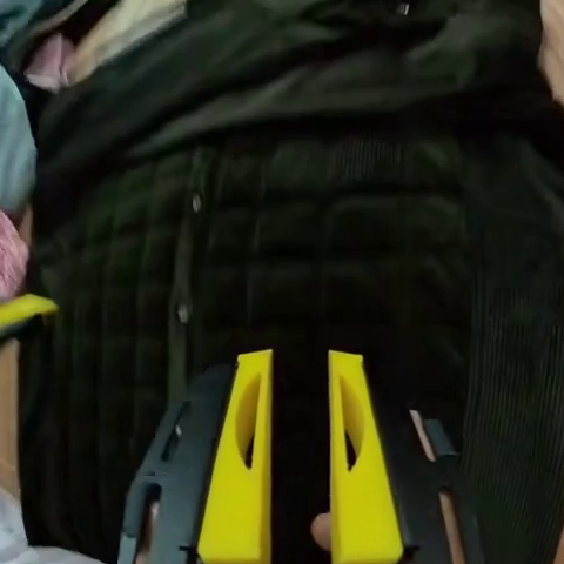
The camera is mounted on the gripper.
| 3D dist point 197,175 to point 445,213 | 20.7 centimeters |
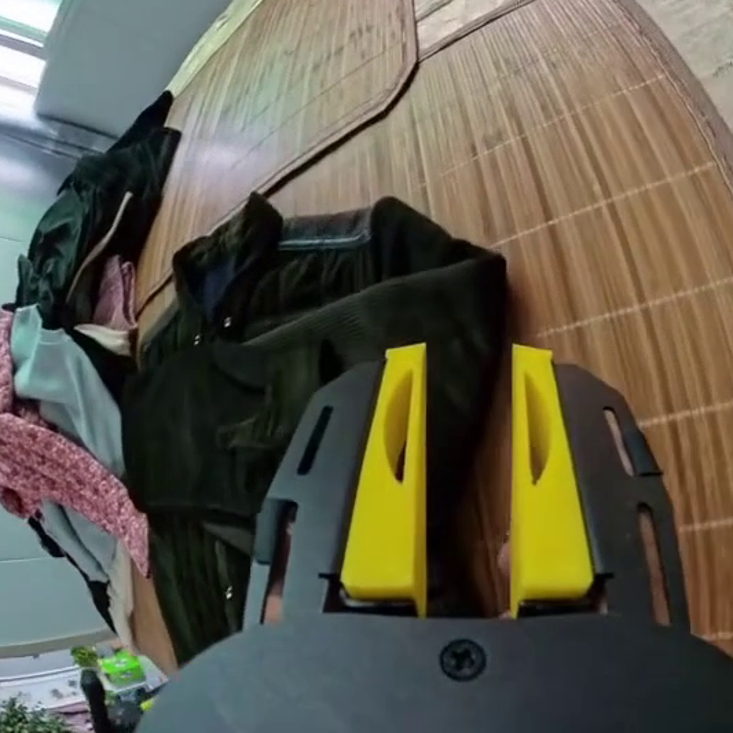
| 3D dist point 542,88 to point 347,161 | 18.0 centimeters |
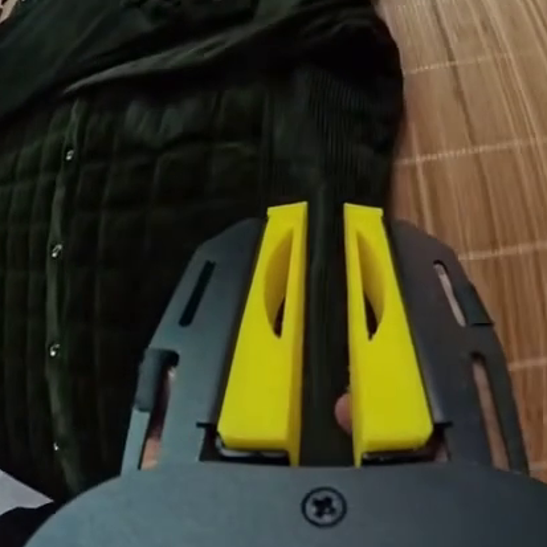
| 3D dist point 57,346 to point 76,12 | 37.8 centimeters |
